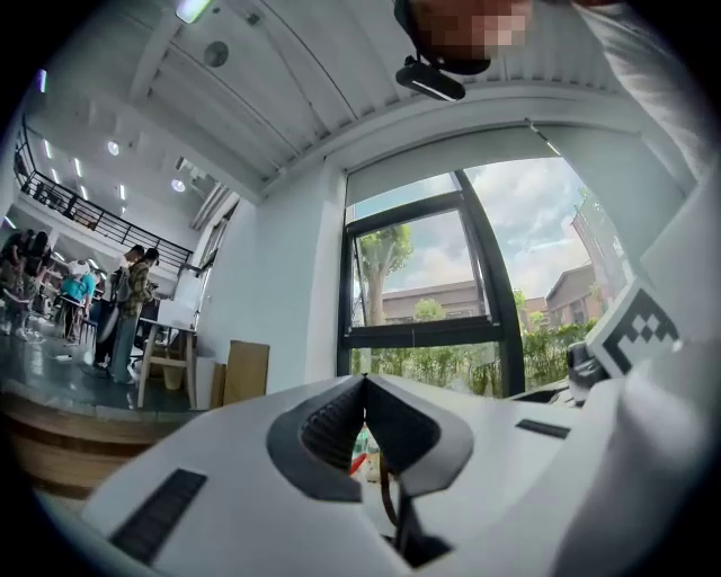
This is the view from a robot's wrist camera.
**Question:** How far off is point (211, 278) from whoever took this picture (centimetres)? Reply in plain English.
**Answer:** Point (211, 278) has a depth from the camera of 210 cm.

**Question:** Looking at this photo, what's the depth of point (328, 150) (centimetres)? Reply in plain English.
**Answer:** The picture puts point (328, 150) at a depth of 133 cm.

**Question:** Point (372, 273) is how far from the camera (centimetres)? Reply in plain English.
**Answer:** Looking through the camera, point (372, 273) is about 115 cm away.

